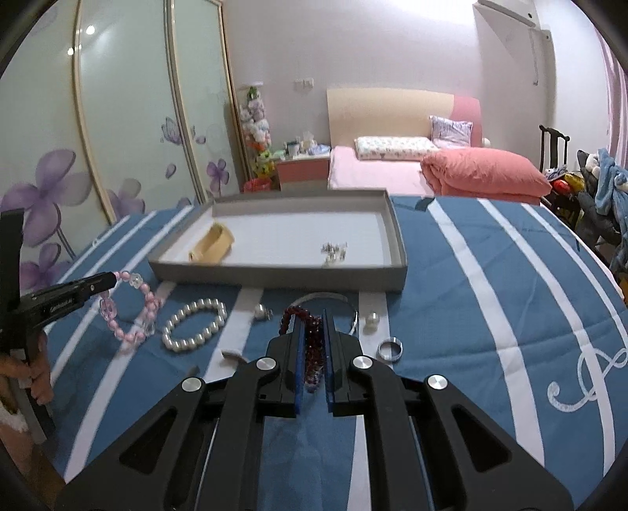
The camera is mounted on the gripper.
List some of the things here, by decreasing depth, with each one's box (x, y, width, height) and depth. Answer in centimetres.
white patterned pillow: [430, 116, 43, 33]; 169.3 cm
white patterned pillow: [355, 136, 83, 25]; 162.6 cm
pink blanket: [328, 146, 106, 51]; 135.5 cm
gray storage box: [148, 190, 259, 102]; 35.3 cm
silver jewelry: [321, 242, 27, 24]; 30.1 cm
silver jewelry: [254, 303, 19, 18]; 22.8 cm
silver jewelry: [365, 311, 15, 19]; 20.8 cm
white pearl bracelet: [162, 298, 66, 54]; 20.5 cm
silver ring: [377, 337, 26, 26]; 17.9 cm

